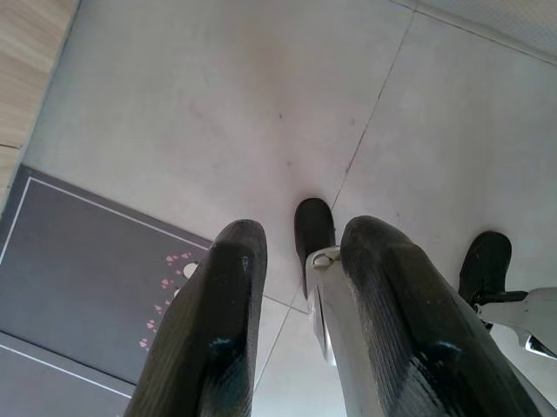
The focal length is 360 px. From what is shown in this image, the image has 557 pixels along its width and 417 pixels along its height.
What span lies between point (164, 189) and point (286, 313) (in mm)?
336

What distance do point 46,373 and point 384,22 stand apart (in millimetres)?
945

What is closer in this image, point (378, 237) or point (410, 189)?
point (378, 237)

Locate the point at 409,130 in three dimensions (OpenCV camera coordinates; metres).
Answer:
(0.232, -0.138, 0.633)

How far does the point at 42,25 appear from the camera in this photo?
1.859 ft

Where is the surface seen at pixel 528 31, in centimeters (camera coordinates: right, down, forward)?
(43.2, -30.6, 60.8)

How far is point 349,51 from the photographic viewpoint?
63.2 cm

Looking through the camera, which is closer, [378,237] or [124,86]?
[378,237]

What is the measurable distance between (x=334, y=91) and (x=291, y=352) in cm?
50.4

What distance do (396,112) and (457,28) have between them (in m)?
0.181

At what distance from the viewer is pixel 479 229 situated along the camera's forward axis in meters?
0.644

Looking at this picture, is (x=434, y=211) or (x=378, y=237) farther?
(x=434, y=211)

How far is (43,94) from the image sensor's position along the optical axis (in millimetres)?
614

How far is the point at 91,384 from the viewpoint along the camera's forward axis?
696 mm

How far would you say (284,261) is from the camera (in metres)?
0.669

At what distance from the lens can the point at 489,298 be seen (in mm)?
577

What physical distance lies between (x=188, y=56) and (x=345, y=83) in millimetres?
299

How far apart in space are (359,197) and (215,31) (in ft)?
1.357

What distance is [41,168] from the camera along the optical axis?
2.255ft

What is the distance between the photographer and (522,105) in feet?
2.012

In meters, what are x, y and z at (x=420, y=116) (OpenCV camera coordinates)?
(0.251, -0.162, 0.629)

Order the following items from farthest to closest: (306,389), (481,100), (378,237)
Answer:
(306,389)
(481,100)
(378,237)

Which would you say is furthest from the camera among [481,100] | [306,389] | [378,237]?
[306,389]
